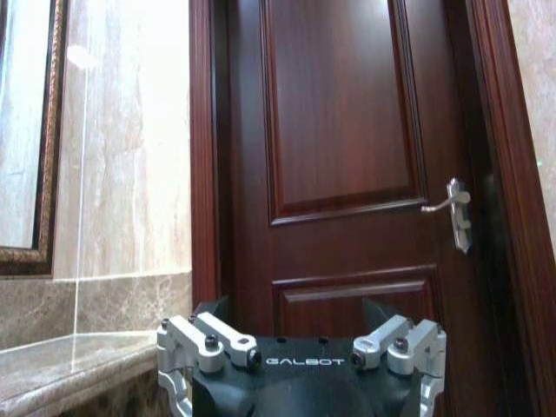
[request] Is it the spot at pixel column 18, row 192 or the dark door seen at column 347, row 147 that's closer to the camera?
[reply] dark door seen at column 347, row 147
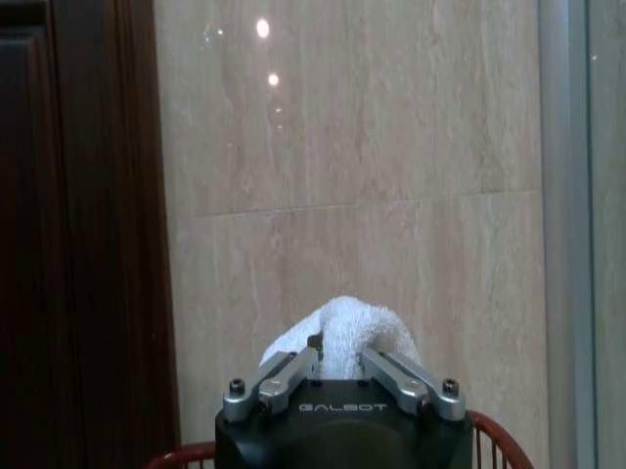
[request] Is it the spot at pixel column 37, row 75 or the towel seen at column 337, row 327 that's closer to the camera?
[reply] towel seen at column 337, row 327
